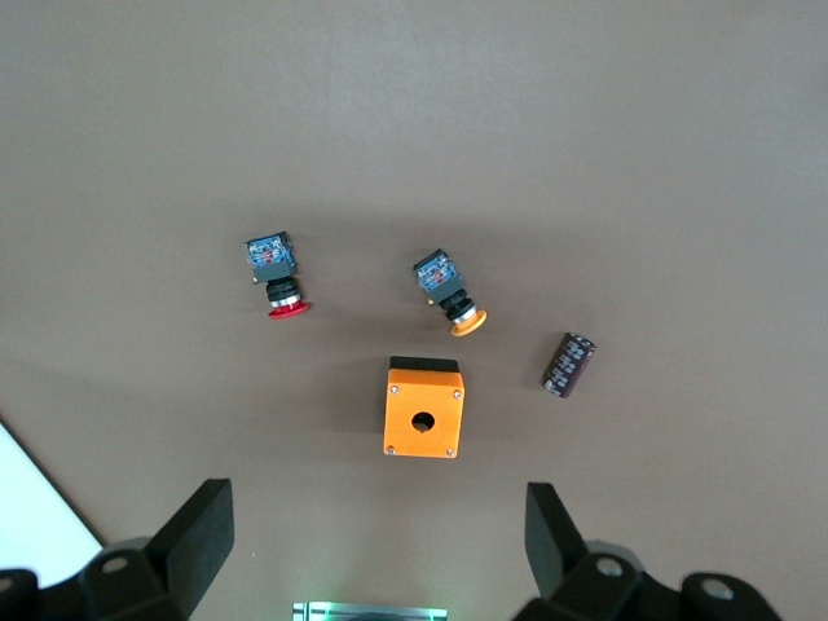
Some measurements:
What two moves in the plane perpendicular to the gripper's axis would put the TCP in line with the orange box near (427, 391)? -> right: 23 mm / down: 49 mm
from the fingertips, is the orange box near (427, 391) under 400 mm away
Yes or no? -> yes
